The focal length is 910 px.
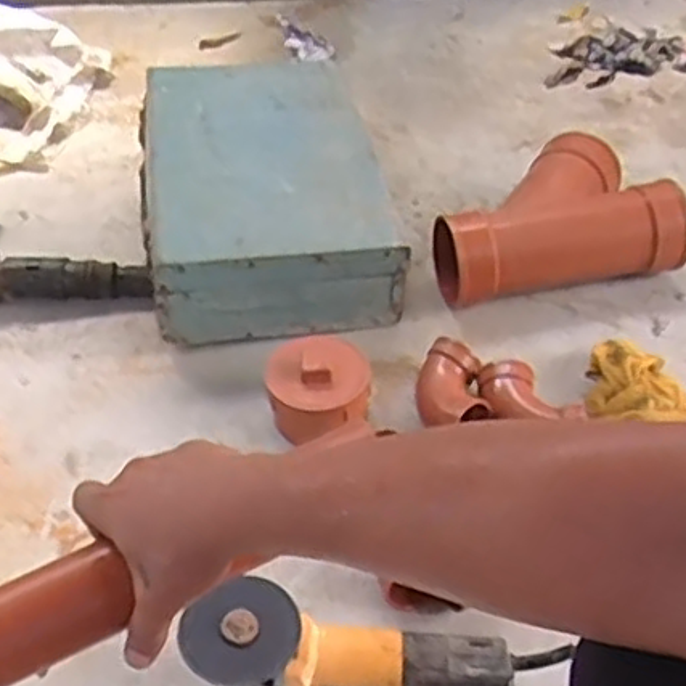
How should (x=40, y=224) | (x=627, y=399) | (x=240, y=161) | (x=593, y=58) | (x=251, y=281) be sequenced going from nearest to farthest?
(x=627, y=399)
(x=251, y=281)
(x=240, y=161)
(x=40, y=224)
(x=593, y=58)

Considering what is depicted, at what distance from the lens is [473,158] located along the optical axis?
1338 millimetres

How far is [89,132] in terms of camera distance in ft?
4.730

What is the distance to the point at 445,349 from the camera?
97.9cm

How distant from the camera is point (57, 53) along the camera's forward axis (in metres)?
1.540

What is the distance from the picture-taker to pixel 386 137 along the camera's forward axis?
1.390m

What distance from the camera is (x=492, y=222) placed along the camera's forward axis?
1053 mm

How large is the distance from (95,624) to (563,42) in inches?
49.77

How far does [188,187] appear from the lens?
108.2 centimetres

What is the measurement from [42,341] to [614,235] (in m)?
0.697

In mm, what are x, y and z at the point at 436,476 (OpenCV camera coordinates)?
(40, 58, 393)

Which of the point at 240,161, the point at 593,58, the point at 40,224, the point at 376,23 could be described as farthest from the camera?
the point at 376,23

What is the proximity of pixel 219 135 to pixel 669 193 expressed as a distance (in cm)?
56.2

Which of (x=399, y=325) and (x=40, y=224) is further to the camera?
(x=40, y=224)

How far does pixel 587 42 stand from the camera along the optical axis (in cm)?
145.9

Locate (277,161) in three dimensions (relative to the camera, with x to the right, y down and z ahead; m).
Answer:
(-0.083, -0.226, 1.147)

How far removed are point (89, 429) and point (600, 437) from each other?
0.762 metres

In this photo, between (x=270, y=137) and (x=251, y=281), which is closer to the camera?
(x=251, y=281)

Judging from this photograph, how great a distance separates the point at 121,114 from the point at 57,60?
17.9 centimetres

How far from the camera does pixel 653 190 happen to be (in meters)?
1.045

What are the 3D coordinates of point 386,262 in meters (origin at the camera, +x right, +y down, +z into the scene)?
(0.048, -0.090, 1.030)

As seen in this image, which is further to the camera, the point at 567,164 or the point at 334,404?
the point at 567,164

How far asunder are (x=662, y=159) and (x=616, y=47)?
0.802ft
